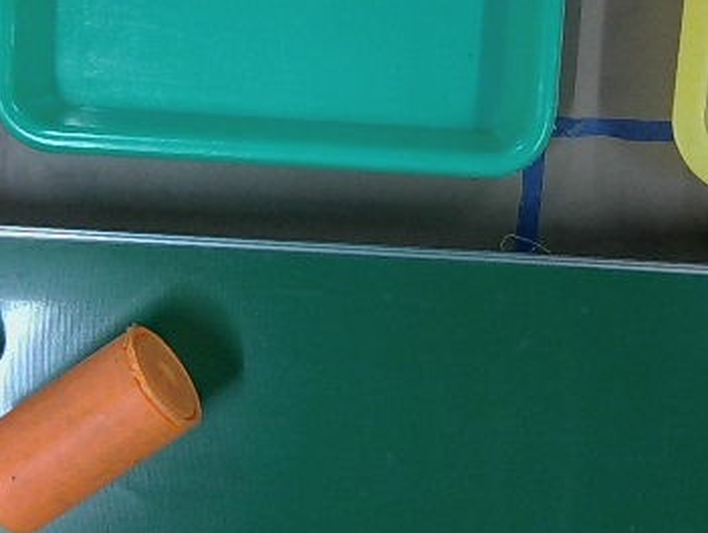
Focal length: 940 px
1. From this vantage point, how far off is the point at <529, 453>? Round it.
Approximately 39 centimetres.
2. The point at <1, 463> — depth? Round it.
Approximately 38 centimetres.
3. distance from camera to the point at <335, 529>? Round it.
Approximately 40 centimetres.
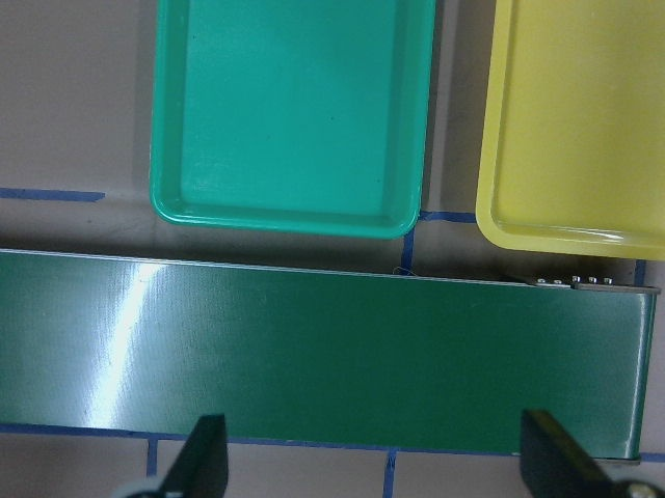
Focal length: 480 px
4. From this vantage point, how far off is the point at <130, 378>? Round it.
Approximately 42 centimetres.
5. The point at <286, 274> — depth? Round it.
Approximately 41 centimetres.
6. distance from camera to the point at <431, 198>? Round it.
Approximately 48 centimetres.
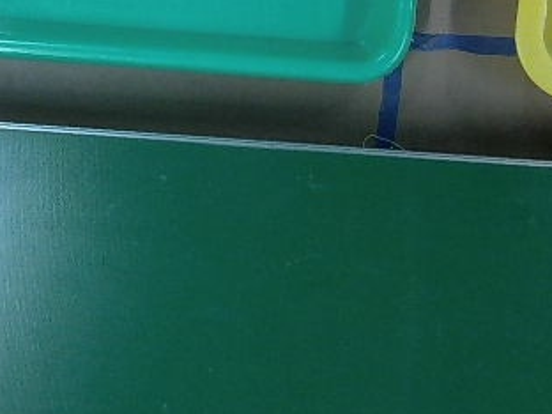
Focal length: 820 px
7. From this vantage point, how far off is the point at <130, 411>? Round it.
Approximately 41 centimetres.
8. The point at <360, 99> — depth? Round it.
Approximately 45 centimetres.
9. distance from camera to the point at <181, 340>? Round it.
Approximately 40 centimetres.
